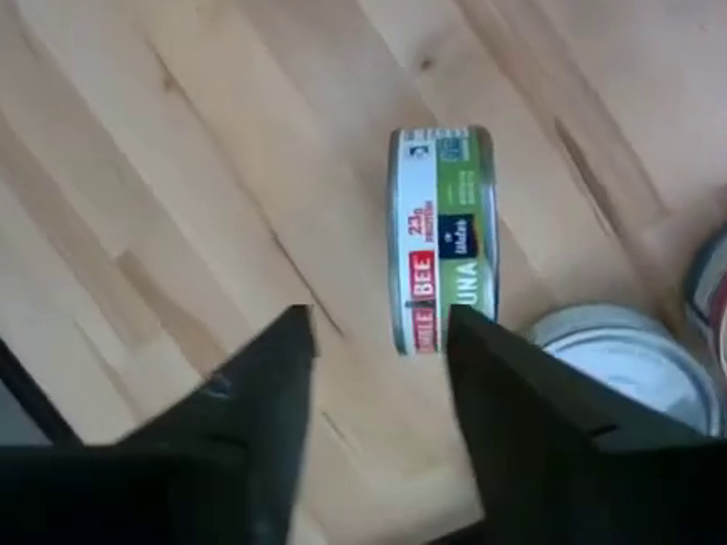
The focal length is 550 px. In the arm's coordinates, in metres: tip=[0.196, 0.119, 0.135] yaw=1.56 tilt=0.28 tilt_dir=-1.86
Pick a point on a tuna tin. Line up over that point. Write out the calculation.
Tuna tin: at (443, 236)
Where the gripper would land: (427, 243)
Gap right in the image ≈ 0.005 m
Gap up in the image ≈ 0.002 m
Image right, in the arm's axes = (cos(yaw), sin(yaw)) = (cos(1.56), sin(1.56)) = (0.011, 1.000)
Image up, in the arm's axes = (-sin(yaw), cos(yaw)) = (-1.000, 0.011)
Move = gap right × image right + gap up × image up = 0.005 × (0.011, 1.000) + 0.002 × (-1.000, 0.011) = (-0.002, 0.005) m
Target = tip + move = (0.196, 0.119) + (-0.002, 0.005) = (0.194, 0.124) m
Length of the move = √((-0.002)² + 0.005²) = 0.005 m
Already lined up (within 0.02 m)? 0.005 < 0.02, so yes
